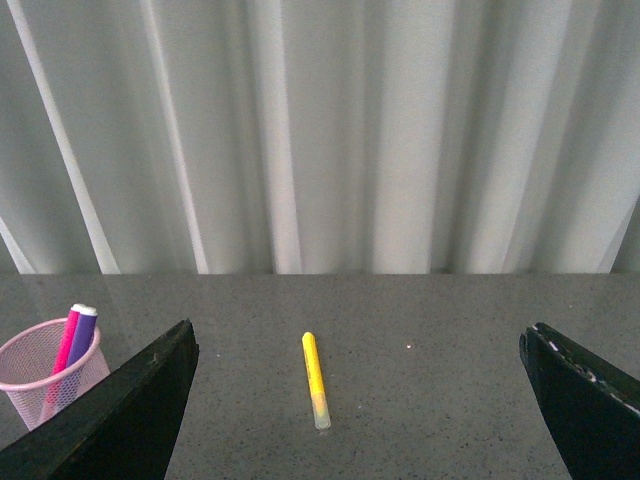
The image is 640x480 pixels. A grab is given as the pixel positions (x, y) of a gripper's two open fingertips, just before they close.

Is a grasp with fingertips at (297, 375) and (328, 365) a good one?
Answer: Yes

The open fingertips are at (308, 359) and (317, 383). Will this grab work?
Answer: No

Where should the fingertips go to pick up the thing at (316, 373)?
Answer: [[297, 376], [329, 372]]

